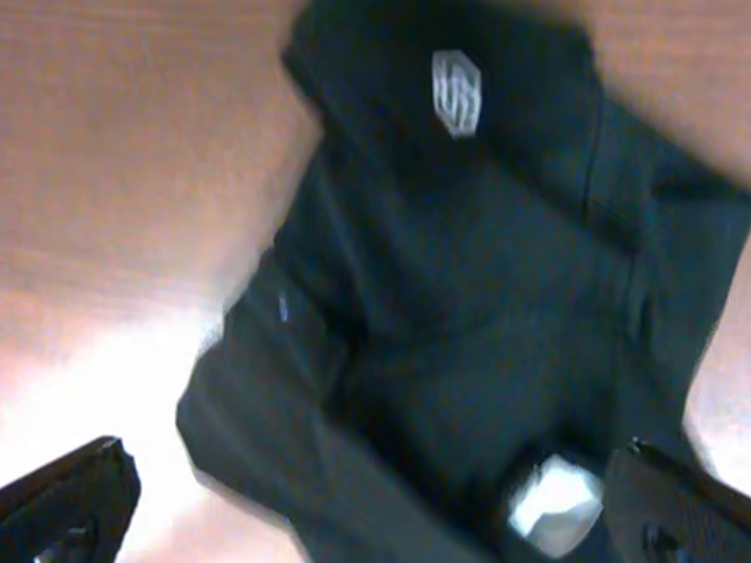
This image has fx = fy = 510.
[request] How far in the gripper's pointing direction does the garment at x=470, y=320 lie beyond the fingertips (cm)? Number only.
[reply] 10.4
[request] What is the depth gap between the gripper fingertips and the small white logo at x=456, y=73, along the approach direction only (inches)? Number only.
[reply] 5.8
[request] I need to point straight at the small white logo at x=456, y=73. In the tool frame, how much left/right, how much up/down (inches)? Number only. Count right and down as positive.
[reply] [+1.3, -2.4]
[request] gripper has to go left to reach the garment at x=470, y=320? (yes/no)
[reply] No
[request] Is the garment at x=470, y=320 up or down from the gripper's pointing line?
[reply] down
